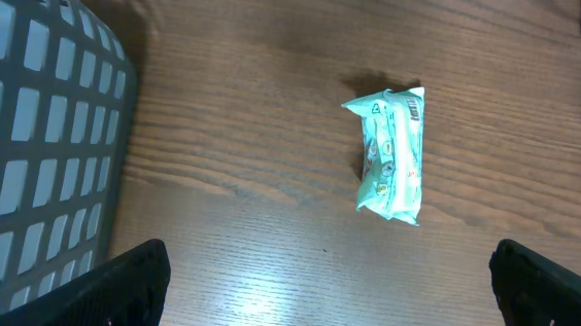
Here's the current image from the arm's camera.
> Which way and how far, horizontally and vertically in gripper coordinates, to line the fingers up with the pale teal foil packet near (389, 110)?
right: 5.4 cm / down: 2.9 cm
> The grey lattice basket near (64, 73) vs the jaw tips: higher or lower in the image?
higher
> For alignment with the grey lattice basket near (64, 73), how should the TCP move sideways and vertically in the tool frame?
left: 14.9 cm / up: 2.4 cm
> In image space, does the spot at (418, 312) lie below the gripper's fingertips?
yes
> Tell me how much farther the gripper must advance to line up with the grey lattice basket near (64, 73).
11.5 cm
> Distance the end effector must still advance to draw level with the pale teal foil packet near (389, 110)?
19.5 cm
